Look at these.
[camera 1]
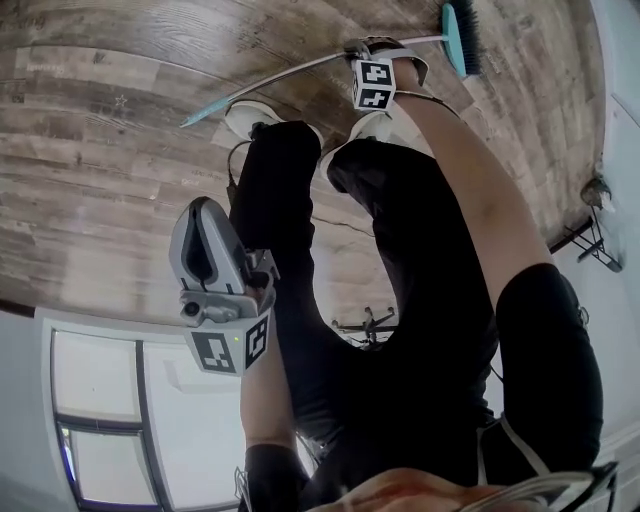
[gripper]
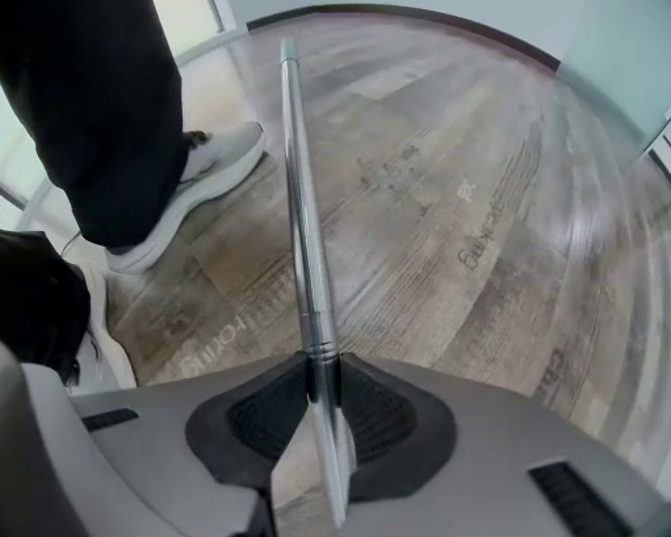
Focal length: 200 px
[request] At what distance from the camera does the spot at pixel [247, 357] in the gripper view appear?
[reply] 17.1 centimeters.
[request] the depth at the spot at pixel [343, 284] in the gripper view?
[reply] 19.2 centimeters.
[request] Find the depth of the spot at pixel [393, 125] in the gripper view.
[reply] 26.4 centimeters.
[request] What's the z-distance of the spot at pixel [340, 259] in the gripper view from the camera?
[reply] 19.9 centimeters.
